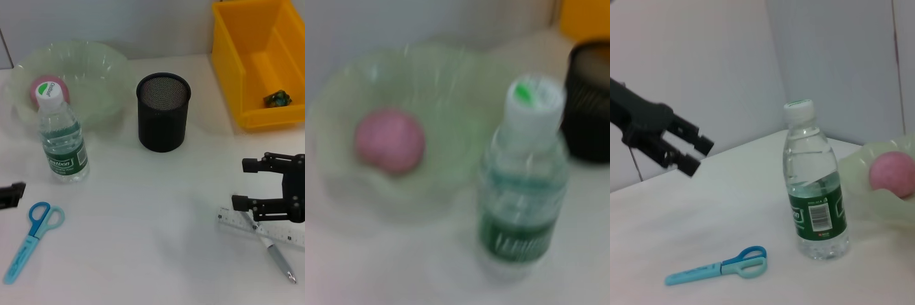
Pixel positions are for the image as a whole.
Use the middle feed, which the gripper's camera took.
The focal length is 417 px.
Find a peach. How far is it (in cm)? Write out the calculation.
Pixel: (389, 140)
Edges: (355, 133), (423, 149)
Span in pixels = sqrt((423 - 355)^2 + (149 - 133)^2) = 70 px
Physical span: about 6.5 cm
Depth = focal length * physical span / span in pixels = 417 * 6.5 / 70 = 38.7 cm
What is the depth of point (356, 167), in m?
0.389
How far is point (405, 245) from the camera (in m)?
0.359
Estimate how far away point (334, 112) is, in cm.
41.7
